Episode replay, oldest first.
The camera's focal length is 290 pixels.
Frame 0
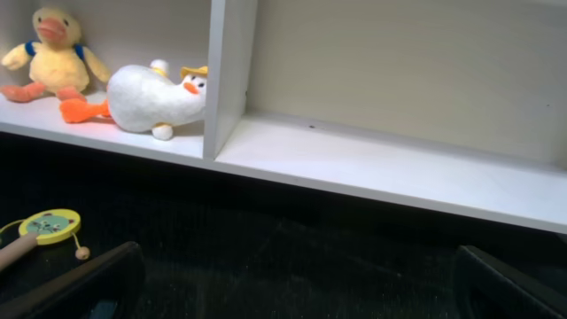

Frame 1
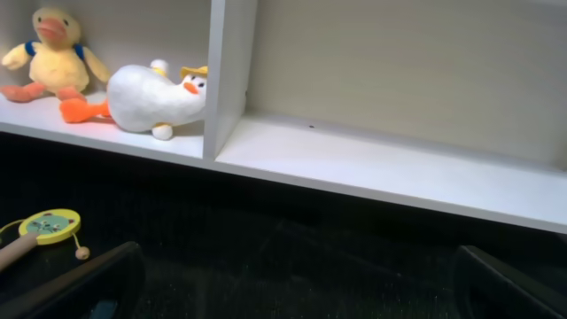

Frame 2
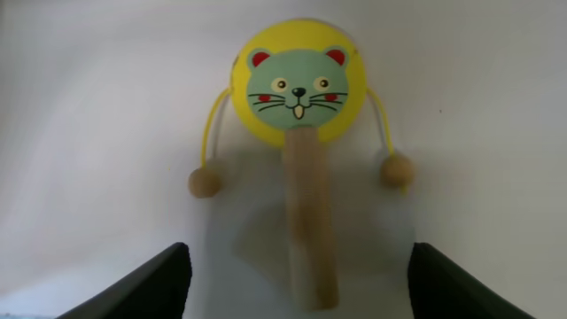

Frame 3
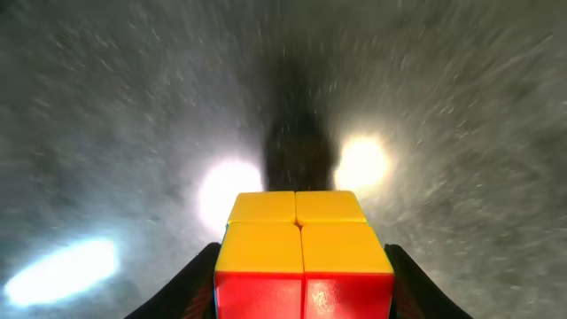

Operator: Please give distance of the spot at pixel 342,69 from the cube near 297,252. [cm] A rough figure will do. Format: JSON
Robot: {"answer_cm": 9}
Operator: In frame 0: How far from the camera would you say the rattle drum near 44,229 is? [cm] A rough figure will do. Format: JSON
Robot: {"answer_cm": 29}
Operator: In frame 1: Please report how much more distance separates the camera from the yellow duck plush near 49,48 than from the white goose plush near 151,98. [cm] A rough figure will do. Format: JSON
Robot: {"answer_cm": 6}
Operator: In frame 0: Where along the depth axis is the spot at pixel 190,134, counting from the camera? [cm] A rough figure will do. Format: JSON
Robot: {"answer_cm": 36}
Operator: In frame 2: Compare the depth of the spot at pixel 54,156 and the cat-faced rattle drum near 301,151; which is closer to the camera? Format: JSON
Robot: {"answer": "cat-faced rattle drum near 301,151"}
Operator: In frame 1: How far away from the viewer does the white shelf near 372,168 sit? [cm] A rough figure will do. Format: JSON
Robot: {"answer_cm": 36}
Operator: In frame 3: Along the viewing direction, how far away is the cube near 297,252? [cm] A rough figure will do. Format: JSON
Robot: {"answer_cm": 8}
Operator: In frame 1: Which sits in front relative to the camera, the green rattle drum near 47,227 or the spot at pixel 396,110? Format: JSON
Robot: {"answer": "green rattle drum near 47,227"}
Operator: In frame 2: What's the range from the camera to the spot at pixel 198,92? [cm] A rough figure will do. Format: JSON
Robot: {"answer_cm": 13}
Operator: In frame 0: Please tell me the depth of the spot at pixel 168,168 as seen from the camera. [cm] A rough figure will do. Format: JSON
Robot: {"answer_cm": 45}
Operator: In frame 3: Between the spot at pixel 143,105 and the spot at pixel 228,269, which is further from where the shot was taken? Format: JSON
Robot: {"answer": "spot at pixel 143,105"}
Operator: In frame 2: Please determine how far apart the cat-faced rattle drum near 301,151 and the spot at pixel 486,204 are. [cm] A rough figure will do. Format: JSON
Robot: {"answer_cm": 8}
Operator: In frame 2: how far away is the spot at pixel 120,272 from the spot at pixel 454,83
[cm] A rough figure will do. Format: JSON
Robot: {"answer_cm": 16}
